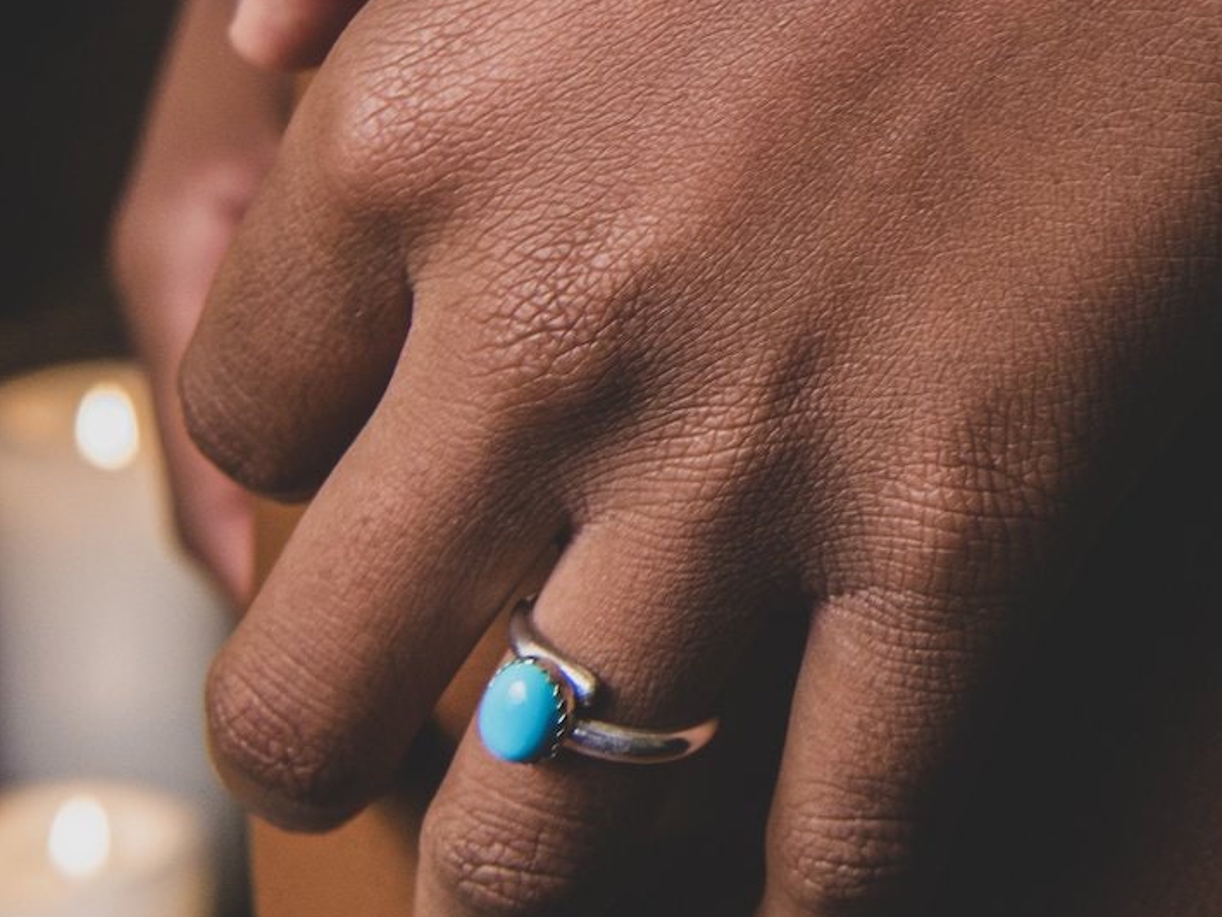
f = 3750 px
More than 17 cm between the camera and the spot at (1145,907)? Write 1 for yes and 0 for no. 1
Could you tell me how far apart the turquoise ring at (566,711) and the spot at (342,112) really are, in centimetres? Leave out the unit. 5.8
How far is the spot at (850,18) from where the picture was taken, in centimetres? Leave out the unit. 32.8
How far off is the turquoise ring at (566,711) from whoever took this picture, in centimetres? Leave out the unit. 33.8
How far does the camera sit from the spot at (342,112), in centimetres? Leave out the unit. 33.9
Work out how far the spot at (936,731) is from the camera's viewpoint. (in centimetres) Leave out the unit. 34.1
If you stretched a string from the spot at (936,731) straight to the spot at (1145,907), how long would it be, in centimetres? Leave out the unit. 4.4
